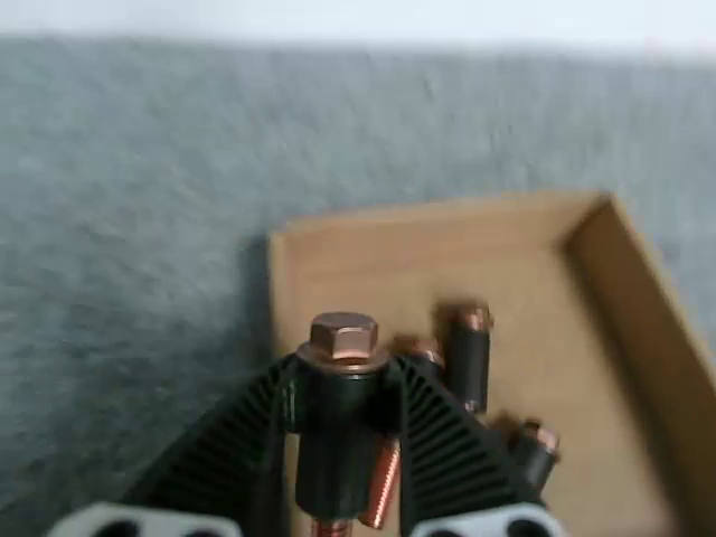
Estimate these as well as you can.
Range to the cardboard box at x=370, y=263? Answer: ~239 millimetres
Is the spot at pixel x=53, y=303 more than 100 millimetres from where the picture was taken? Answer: Yes
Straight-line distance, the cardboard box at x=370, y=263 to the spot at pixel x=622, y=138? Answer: ~183 millimetres
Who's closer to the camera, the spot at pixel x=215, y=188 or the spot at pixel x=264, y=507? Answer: The spot at pixel x=264, y=507
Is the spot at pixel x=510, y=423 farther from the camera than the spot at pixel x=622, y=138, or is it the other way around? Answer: The spot at pixel x=622, y=138
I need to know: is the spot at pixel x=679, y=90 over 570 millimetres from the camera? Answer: No
